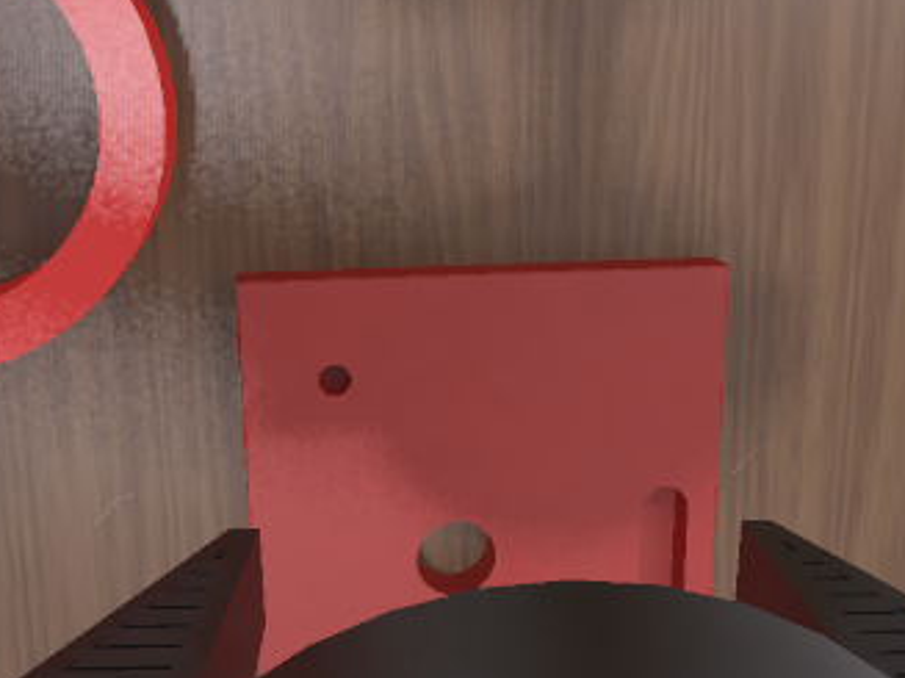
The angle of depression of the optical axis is 74 degrees.
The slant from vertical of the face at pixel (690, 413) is 90 degrees.
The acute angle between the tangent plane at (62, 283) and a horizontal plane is 0 degrees.
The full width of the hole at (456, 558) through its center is 1.9 cm.
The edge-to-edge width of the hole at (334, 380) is 0.7 cm.
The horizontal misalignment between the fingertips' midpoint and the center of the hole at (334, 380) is 1.9 cm.
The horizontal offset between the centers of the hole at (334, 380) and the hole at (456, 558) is 5.2 cm.
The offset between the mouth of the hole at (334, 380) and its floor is 0.7 cm.
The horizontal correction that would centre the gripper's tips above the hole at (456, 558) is 4.4 cm.
